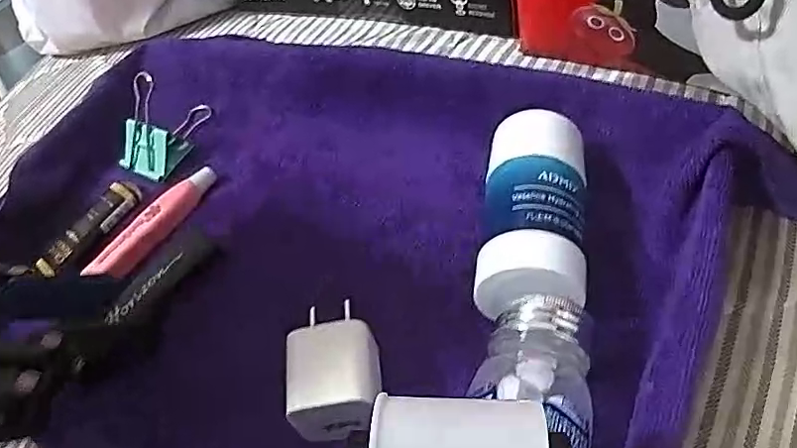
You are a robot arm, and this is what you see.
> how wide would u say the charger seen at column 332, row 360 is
I'd estimate 29 mm.
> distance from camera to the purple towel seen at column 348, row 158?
The purple towel seen at column 348, row 158 sits about 268 mm away.
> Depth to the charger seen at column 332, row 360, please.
179 mm from the camera.
